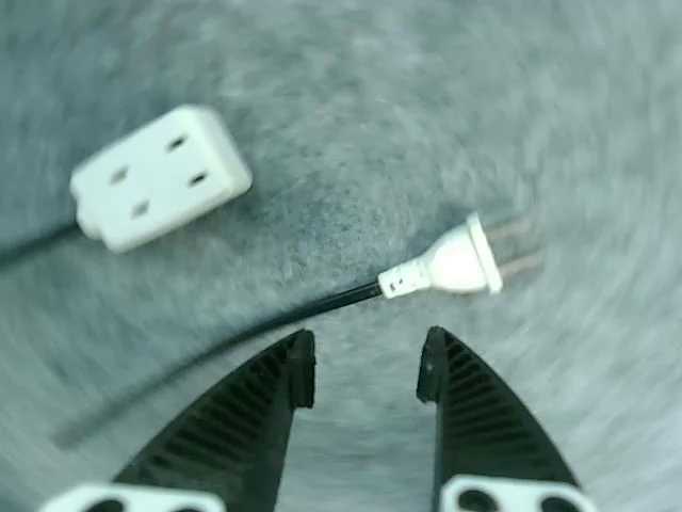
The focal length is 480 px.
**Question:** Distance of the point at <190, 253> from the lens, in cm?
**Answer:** Roughly 17.2 cm.

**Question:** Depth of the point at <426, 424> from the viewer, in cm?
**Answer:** The depth is 18.6 cm.

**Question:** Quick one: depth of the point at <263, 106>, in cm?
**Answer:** Maybe 15.4 cm.

